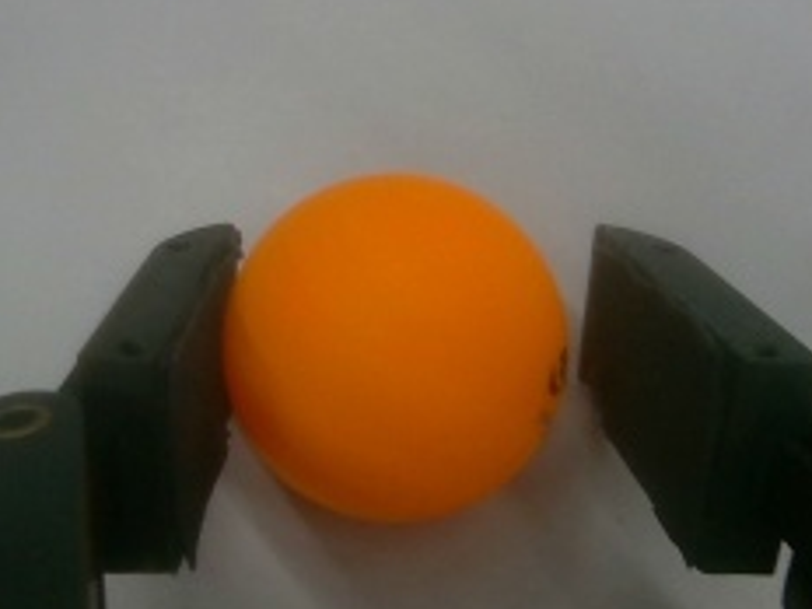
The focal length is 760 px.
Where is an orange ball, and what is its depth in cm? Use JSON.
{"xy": [393, 330], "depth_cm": 8.0}
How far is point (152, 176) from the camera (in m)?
0.13
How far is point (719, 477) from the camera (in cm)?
6.9
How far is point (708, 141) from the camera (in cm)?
13.2
